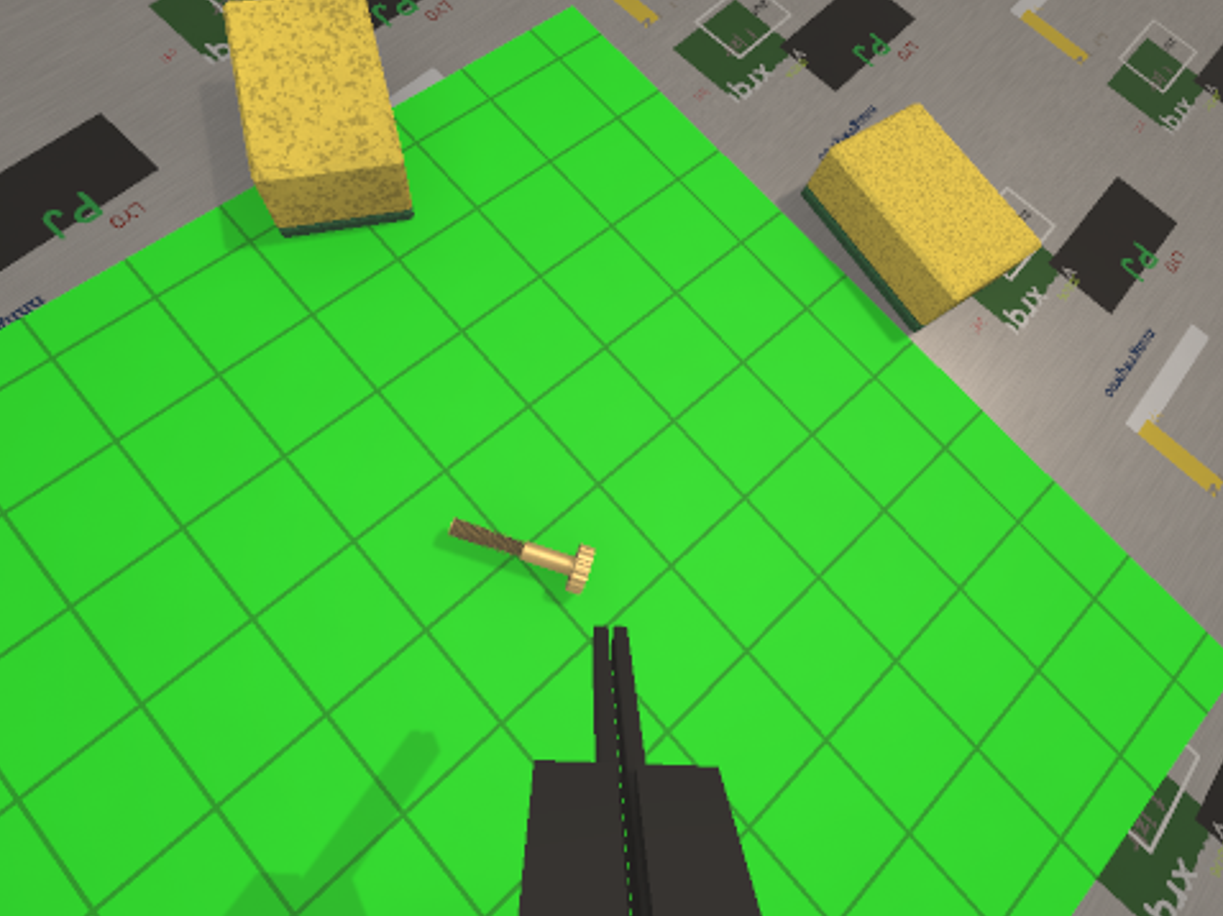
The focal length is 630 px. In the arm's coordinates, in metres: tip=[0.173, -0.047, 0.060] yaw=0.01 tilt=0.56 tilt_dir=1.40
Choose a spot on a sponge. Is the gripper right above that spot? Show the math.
Sponge: at (315, 113)
Going straight down, the gripper lands at: (568, 643)
Gap right in the image ~ -0.113 m
Gap up in the image ~ 0.203 m
Image right, in the arm's axes = (cos(yaw), sin(yaw)) = (cos(0.01), sin(0.01)) = (1.000, 0.010)
Image up, in the arm's axes = (-sin(yaw), cos(yaw)) = (-0.010, 1.000)
Move = gap right * image right + gap up * image up = -0.113 * (1.000, 0.010) + 0.203 * (-0.010, 1.000) = (-0.115, 0.202) m
Target = tip + move = (0.173, -0.047) + (-0.115, 0.202) = (0.058, 0.155) m
Distance to move = sqrt((-0.115)**2 + 0.202**2) = 0.232 m
Lined up (within 0.02 m)? 0.232 >= 0.02, so no
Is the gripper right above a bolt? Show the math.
Bolt: at (530, 553)
Going straight down, the gripper lands at: (568, 643)
Gap right in the image ~ -0.017 m
Gap up in the image ~ 0.033 m
Image right, in the arm's axes = (cos(yaw), sin(yaw)) = (cos(0.01), sin(0.01)) = (1.000, 0.010)
Image up, in the arm's axes = (-sin(yaw), cos(yaw)) = (-0.010, 1.000)
Move = gap right * image right + gap up * image up = -0.017 * (1.000, 0.010) + 0.033 * (-0.010, 1.000) = (-0.017, 0.033) m
Target = tip + move = (0.173, -0.047) + (-0.017, 0.033) = (0.156, -0.014) m
Distance to move = sqrt((-0.017)**2 + 0.033**2) = 0.037 m
Lined up (within 0.02 m)? 0.037 >= 0.02, so no
